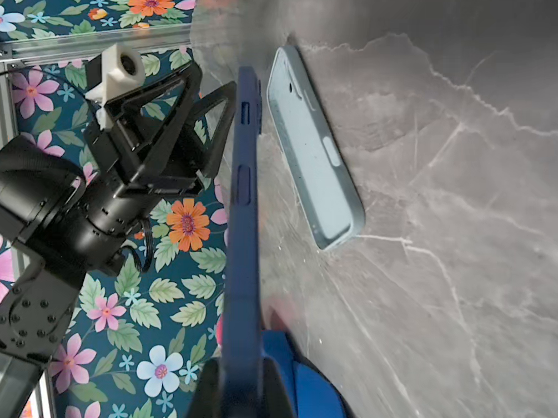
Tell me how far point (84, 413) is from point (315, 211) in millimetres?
676

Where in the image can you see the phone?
(241,198)

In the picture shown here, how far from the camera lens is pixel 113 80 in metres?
0.30

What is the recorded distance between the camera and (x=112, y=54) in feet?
0.99

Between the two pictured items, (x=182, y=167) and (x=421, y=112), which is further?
(x=182, y=167)

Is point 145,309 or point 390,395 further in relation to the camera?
point 145,309

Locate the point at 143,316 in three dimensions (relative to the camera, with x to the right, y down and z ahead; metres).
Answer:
(-0.279, 0.204, 0.761)

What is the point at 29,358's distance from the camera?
28.9cm

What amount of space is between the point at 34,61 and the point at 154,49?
0.25 m

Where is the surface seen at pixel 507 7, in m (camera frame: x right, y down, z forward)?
(0.082, -0.070, 0.139)

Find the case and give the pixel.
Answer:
(313, 153)

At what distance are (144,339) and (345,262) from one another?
1.957 feet

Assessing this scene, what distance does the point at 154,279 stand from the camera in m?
0.77

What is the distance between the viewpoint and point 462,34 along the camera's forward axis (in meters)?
0.16

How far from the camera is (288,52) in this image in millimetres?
295

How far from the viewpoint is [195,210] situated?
2.625 ft

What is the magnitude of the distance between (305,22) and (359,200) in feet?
0.44

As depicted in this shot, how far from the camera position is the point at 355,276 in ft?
0.97

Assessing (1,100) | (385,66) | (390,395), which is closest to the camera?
(385,66)
